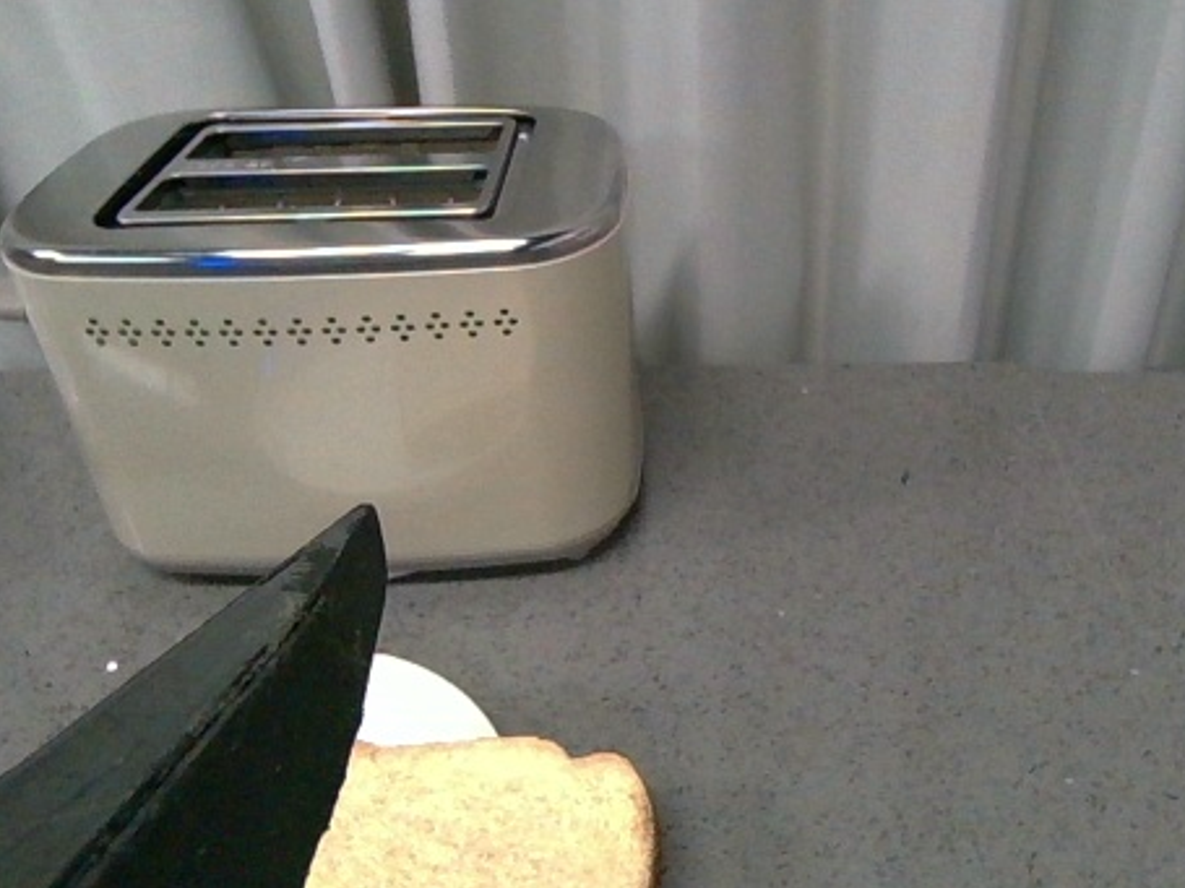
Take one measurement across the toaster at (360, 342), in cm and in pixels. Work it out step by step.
Physical size ≈ 23.7 cm
Edge pixels: (40, 342), (631, 342)
Size in the image = 631 − 40 = 591 px
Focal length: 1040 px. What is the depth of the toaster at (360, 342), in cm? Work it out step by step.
Depth = focal length × physical size / size in the image = 1040 × 23.7 / 591 = 41.7 cm
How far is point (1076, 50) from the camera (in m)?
0.585
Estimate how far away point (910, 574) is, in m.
0.490
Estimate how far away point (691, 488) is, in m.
0.545
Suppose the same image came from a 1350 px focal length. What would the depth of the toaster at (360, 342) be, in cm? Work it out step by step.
Depth = focal length × physical size / size in the image = 1350 × 23.7 / 591 = 54.1 cm
